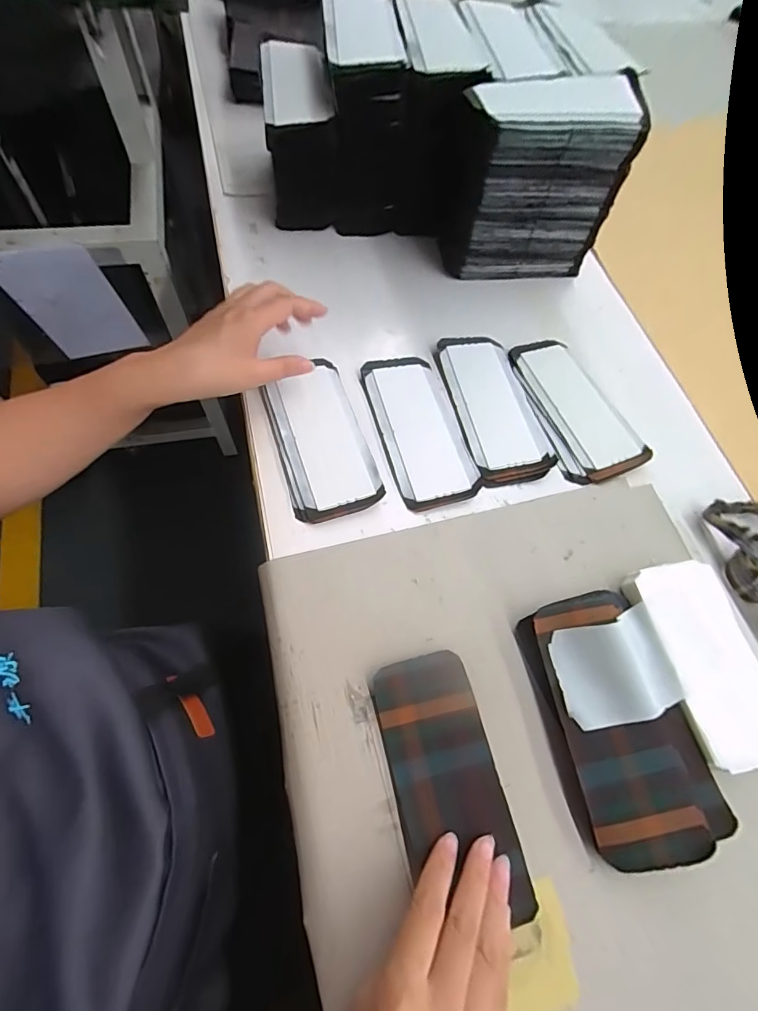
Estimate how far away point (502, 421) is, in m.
0.452
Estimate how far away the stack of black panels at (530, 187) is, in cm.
48.9
